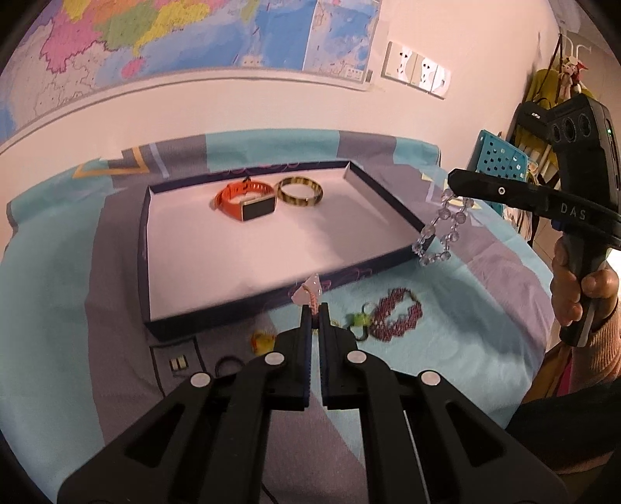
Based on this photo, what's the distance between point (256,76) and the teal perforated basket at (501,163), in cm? 86.8 centimetres
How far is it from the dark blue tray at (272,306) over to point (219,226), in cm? 11.4 centimetres
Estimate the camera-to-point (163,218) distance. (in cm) 23.4 centimetres
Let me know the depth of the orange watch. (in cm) 24.2 centimetres
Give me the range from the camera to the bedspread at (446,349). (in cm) 18.3 centimetres
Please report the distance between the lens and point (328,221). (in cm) 28.1 centimetres
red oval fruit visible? No
